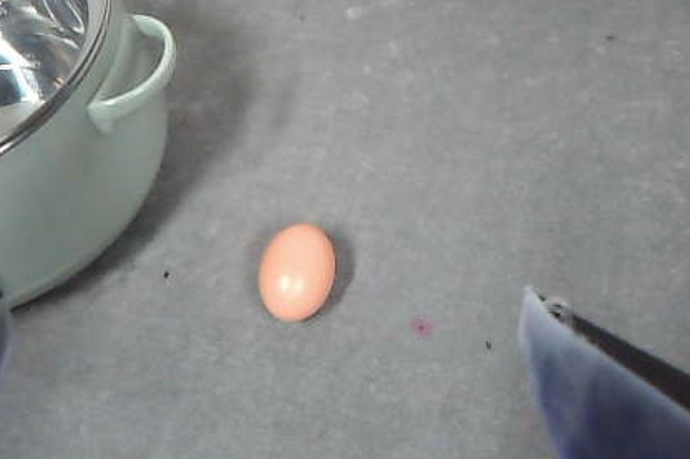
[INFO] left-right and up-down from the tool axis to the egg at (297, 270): 0.8 cm right and 13.0 cm down.
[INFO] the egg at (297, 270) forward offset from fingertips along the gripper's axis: 25.7 cm.
